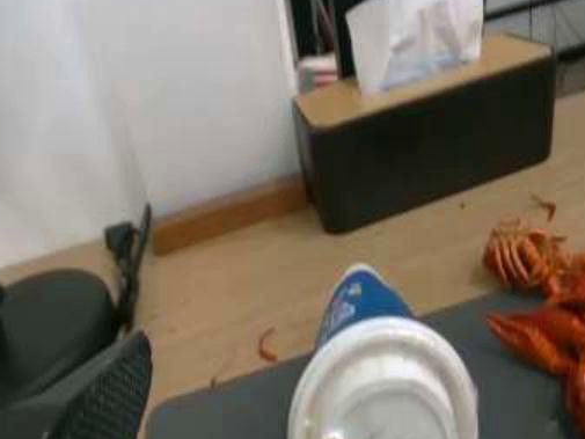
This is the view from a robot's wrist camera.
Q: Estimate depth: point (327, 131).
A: 50 cm.
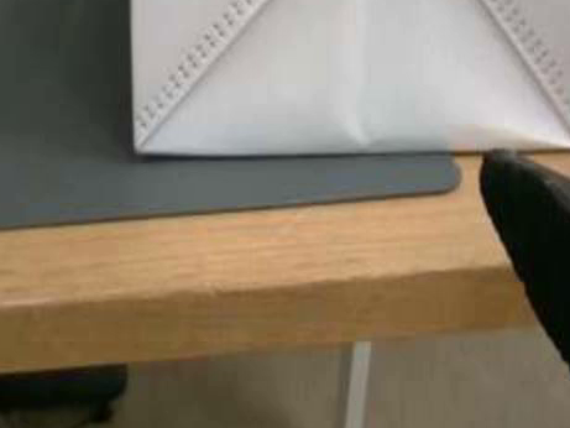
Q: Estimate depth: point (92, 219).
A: 23 cm.
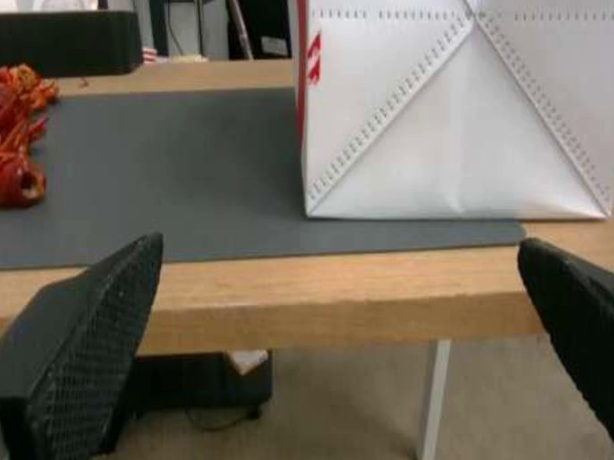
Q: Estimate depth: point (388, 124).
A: 27 cm.
